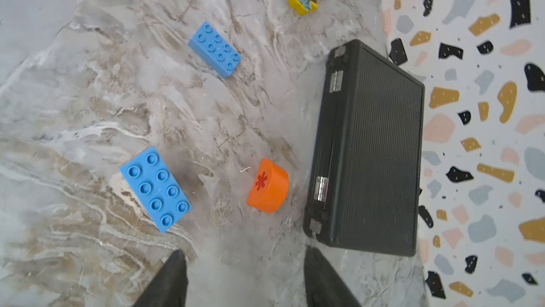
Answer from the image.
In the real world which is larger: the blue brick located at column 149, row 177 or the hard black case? The hard black case
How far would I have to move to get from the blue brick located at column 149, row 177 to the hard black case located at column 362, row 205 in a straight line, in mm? Approximately 305 mm
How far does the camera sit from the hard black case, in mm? Approximately 366 mm
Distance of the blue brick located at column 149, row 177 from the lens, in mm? Approximately 210 mm
